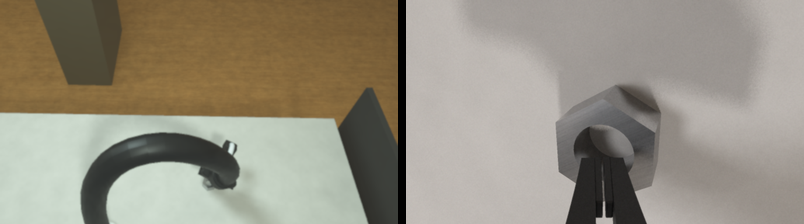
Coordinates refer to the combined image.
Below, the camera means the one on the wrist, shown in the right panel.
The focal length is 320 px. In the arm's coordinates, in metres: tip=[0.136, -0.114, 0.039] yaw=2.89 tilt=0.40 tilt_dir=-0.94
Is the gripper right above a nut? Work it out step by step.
Nut: pixel (616, 116)
Going straight down, the gripper lands at: (620, 132)
Error right in the picture ≈ 0.002 m
Error up in the picture ≈ 0.015 m
Picture right, in the arm's axes = (cos(yaw), sin(yaw)) = (cos(2.89), sin(2.89)) = (-0.969, 0.249)
Picture up, in the arm's axes = (-sin(yaw), cos(yaw)) = (-0.249, -0.969)
Move = error right · picture right + error up · picture up = 0.002 · (-0.969, 0.249) + 0.015 · (-0.249, -0.969) = (-0.006, -0.014) m
Goal = tip + move = (0.136, -0.114) + (-0.006, -0.014) = (0.130, -0.128) m
Distance to move = √((-0.006)² + (-0.014)²) = 0.015 m
Lined up (within 0.02 m)? 0.015 < 0.02, so yes
